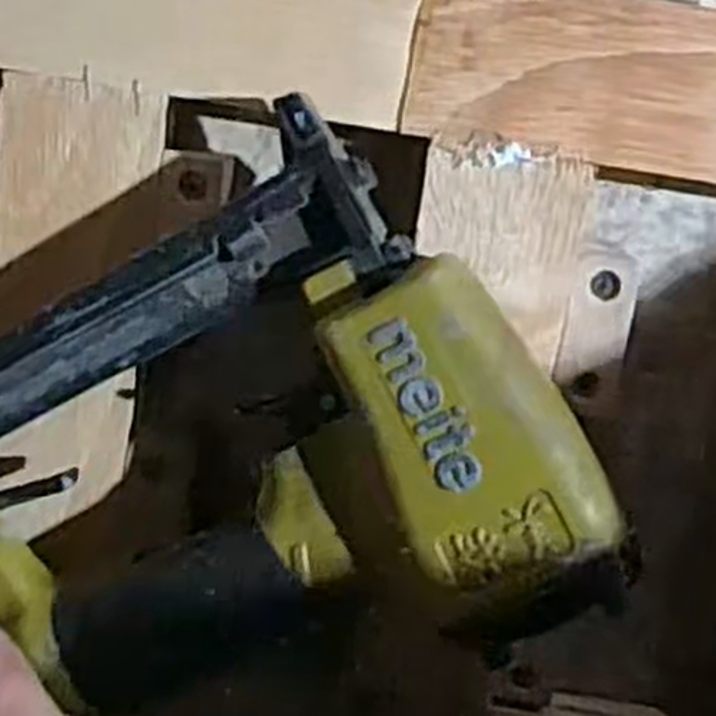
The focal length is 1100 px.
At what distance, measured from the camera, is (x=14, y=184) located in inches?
13.35

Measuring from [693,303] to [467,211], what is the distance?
0.086 metres

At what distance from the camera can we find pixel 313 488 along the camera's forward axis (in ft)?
1.041

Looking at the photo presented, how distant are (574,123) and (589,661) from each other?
0.600ft

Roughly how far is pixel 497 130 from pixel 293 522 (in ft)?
0.431

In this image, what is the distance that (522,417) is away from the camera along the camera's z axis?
0.290m

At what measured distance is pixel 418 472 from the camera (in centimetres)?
29.3

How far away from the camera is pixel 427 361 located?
28.9 centimetres

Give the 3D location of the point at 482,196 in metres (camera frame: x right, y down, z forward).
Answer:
(0.038, -0.050, 0.334)

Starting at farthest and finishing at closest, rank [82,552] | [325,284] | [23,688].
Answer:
[82,552] > [325,284] > [23,688]

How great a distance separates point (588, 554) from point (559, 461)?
25 millimetres

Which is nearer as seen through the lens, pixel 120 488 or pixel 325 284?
pixel 325 284

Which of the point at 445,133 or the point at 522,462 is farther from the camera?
the point at 445,133

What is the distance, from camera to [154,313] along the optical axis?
1.048 feet

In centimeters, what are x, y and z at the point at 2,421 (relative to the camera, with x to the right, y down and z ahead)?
(-10.8, 1.9, 33.5)

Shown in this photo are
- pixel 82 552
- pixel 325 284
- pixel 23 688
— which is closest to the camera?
pixel 23 688

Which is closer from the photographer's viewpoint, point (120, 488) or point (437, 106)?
point (437, 106)

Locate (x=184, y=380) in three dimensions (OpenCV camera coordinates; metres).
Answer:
(-0.057, 0.007, 0.365)

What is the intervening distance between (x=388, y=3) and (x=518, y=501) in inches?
5.94

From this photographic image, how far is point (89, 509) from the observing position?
363 mm

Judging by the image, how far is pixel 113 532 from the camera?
1.199 ft

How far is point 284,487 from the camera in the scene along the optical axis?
0.319 meters

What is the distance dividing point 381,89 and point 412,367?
93 mm
